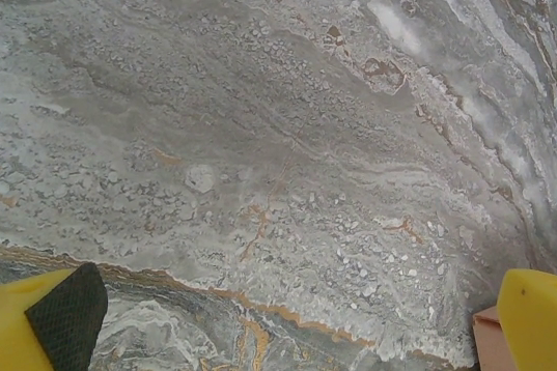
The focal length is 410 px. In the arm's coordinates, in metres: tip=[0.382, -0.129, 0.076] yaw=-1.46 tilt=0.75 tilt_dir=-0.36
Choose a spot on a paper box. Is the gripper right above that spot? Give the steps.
Paper box: at (497, 366)
Going straight down, the gripper lands at: (232, 267)
Error right in the image ≈ 0.112 m
Error up in the image ≈ -0.044 m
Image right, in the arm's axes = (cos(yaw), sin(yaw)) = (cos(-1.46), sin(-1.46)) = (0.111, -0.994)
Image up, in the arm's axes = (-sin(yaw), cos(yaw)) = (0.994, 0.111)
Move = error right × image right + error up × image up = 0.112 × (0.111, -0.994) + (-0.044) × (0.994, 0.111) = (-0.031, -0.116) m
Target = tip + move = (0.382, -0.129) + (-0.031, -0.116) = (0.351, -0.245) m
Length of the move = √((-0.031)² + (-0.116)²) = 0.120 m
Lined up (within 0.02 m)? 0.120 ≥ 0.02, so no
